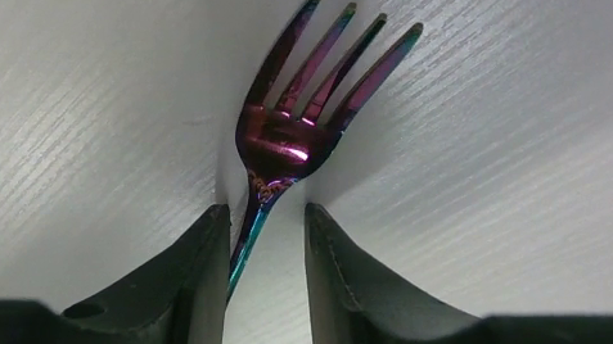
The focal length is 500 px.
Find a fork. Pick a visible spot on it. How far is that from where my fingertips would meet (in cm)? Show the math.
Where the fingertips would meet: pixel (265, 218), depth: about 14.9 cm
Fork: pixel (285, 140), depth: about 12.6 cm
Forward = object depth - fingertip depth = 12.6 - 14.9 = -2.3 cm
Right of the fingertips: about 0.5 cm
Down from the fingertips: about -2.2 cm
Straight-line distance = sqrt(forward^2 + right^2 + down^2) = sqrt((-2.3)^2 + 0.5^2 + (-2.2)^2) = 3.2 cm
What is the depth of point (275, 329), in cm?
18.3
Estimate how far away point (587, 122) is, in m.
0.119
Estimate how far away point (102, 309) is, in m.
0.074
